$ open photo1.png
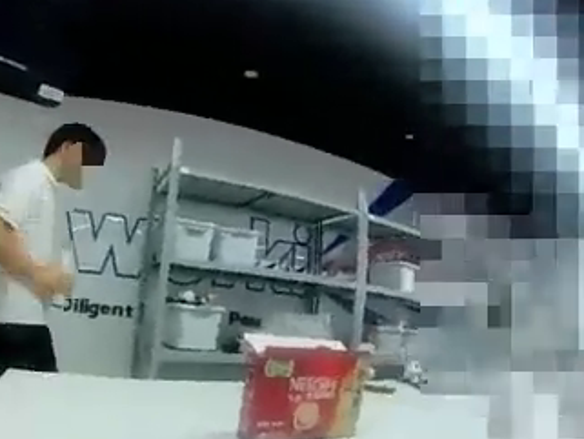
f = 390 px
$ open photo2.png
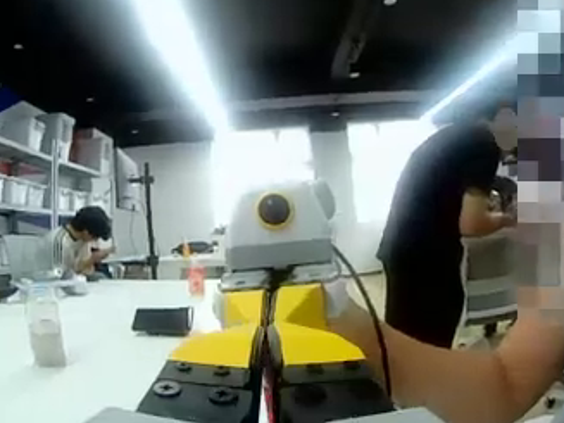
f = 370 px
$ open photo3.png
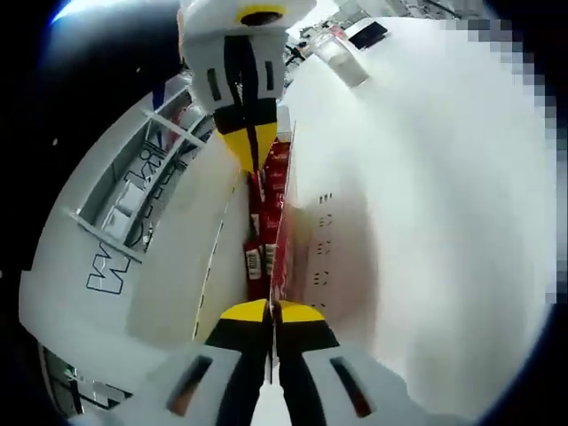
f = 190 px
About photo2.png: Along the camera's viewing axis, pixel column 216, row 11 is 8.4 feet out.
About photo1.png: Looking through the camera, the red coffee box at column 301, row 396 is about 2.0 feet away.
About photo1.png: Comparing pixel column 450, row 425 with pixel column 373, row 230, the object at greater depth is pixel column 373, row 230.
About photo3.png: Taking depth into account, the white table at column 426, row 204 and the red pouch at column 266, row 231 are 0.6 feet apart.
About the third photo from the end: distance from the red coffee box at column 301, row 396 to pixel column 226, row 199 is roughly 7.7 feet
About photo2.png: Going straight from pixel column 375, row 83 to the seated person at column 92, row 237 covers 11.9 feet.
